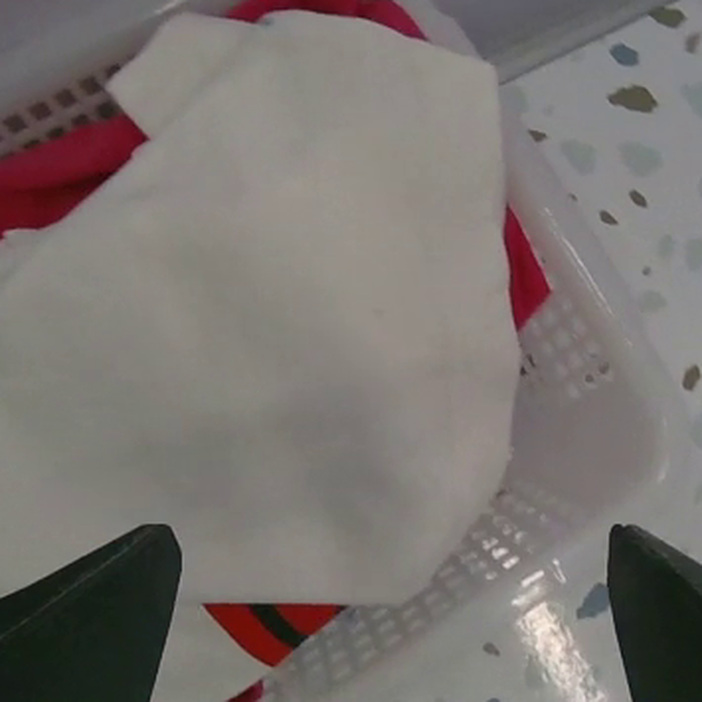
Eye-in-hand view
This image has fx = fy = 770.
Relative to the gripper, the white cloth at x=254, y=352 is on the left.
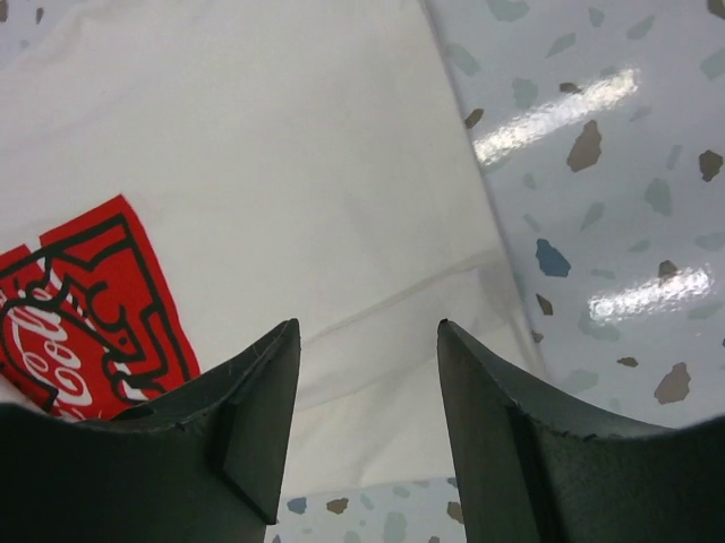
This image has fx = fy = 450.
Relative to the gripper, the white fabric at x=283, y=144 is on the left.
